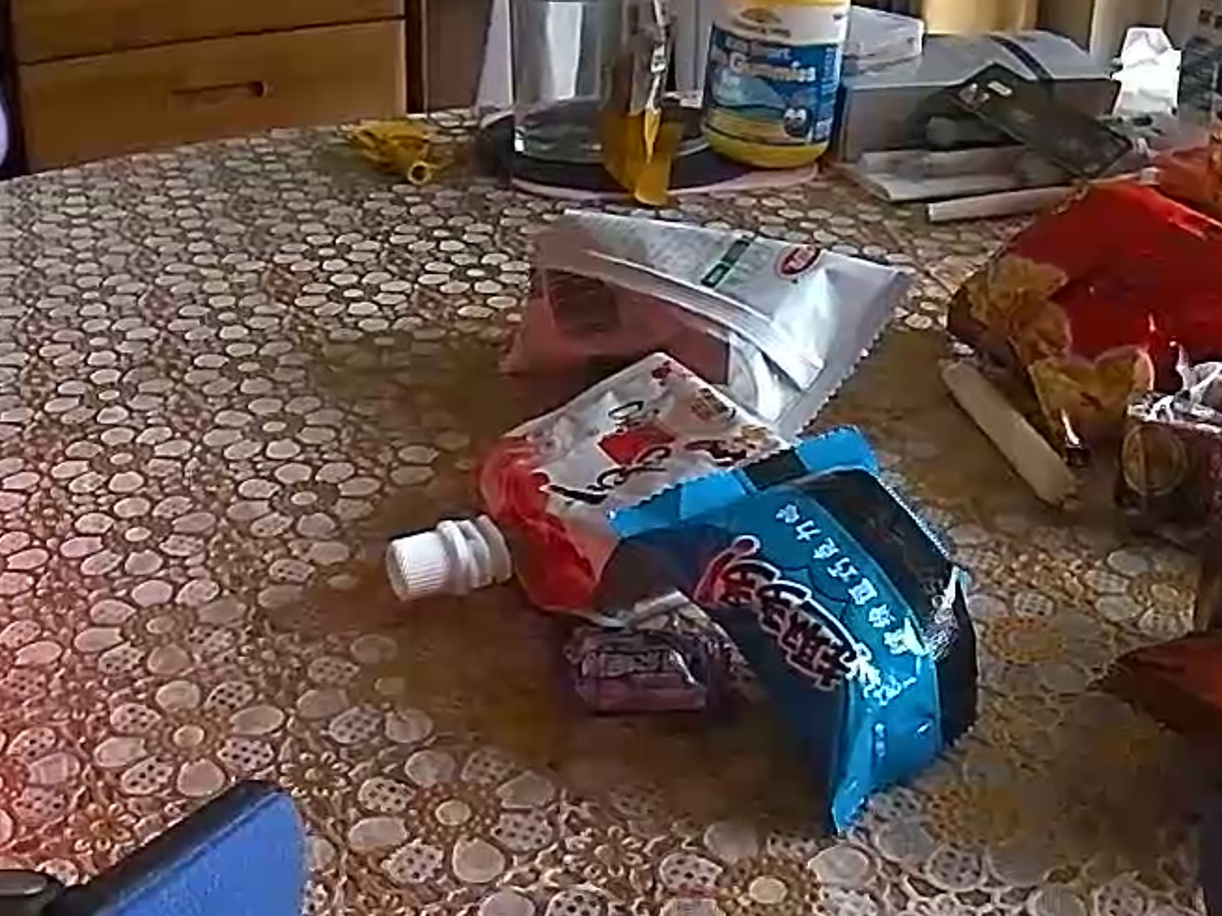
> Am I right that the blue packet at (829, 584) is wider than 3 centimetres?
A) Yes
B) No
A
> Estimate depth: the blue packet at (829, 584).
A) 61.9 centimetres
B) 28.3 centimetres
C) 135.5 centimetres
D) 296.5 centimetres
B
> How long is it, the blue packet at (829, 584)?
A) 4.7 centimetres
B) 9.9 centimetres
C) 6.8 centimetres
C
